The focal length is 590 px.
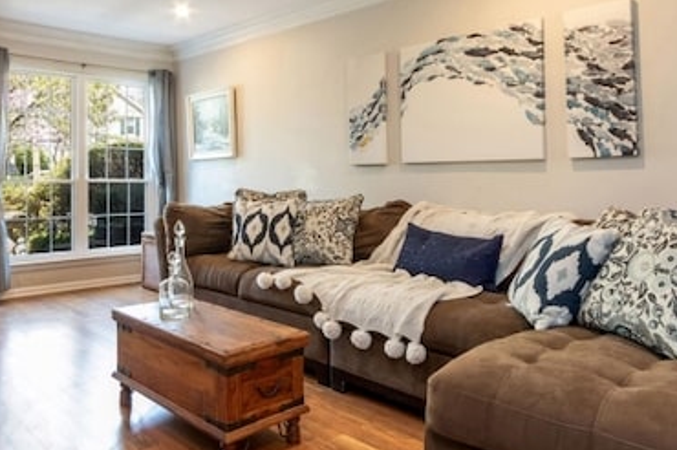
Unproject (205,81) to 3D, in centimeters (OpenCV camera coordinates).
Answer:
(-131, -142, 560)

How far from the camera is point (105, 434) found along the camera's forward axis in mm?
2414

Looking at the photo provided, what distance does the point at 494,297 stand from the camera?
2944 millimetres

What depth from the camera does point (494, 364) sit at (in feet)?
6.21

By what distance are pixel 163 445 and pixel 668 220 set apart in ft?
6.99

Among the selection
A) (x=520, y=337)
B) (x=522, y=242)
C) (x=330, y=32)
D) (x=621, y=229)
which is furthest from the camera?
(x=330, y=32)

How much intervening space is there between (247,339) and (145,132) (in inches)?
163

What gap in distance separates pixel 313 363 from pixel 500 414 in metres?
1.65

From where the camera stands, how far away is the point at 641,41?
124 inches

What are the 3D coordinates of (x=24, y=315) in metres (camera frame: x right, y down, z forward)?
(-2.42, 0.70, 4.30)

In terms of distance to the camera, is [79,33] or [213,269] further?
[79,33]

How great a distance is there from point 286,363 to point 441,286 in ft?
3.14

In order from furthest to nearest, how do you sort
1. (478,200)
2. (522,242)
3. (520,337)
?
1. (478,200)
2. (522,242)
3. (520,337)

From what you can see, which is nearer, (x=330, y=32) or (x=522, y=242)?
(x=522, y=242)

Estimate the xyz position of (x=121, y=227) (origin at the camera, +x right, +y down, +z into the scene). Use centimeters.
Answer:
(-220, 3, 575)

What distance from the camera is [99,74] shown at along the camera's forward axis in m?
5.42

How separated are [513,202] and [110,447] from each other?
2531 mm

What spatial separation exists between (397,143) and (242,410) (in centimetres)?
235

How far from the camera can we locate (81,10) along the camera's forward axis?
4455 mm

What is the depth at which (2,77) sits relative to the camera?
4.59 m

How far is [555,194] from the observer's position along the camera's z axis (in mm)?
3479

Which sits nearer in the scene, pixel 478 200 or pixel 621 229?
pixel 621 229

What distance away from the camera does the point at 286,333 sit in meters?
2.48
